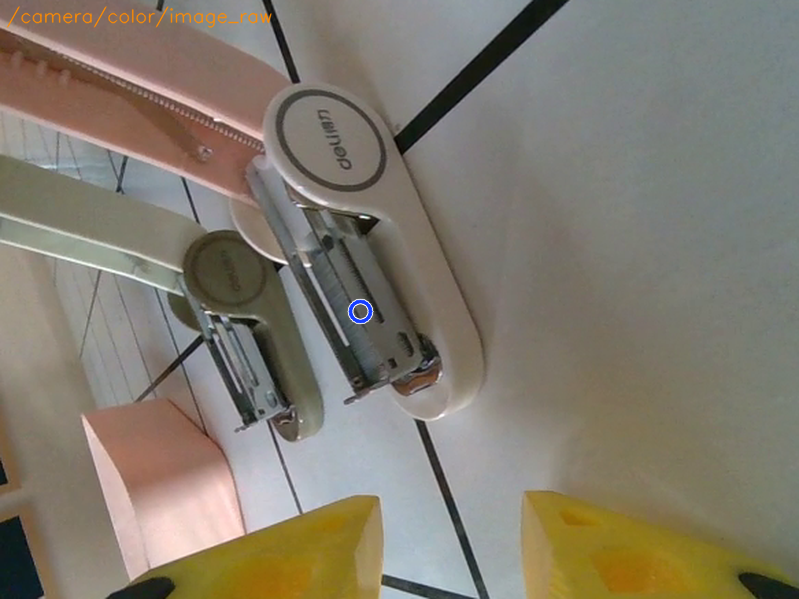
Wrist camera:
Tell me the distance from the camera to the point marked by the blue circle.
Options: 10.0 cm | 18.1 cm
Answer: 10.0 cm
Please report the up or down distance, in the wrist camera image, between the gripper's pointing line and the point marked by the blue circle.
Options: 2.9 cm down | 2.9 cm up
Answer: 2.9 cm up
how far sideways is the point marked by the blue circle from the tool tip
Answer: 1.7 cm to the left.
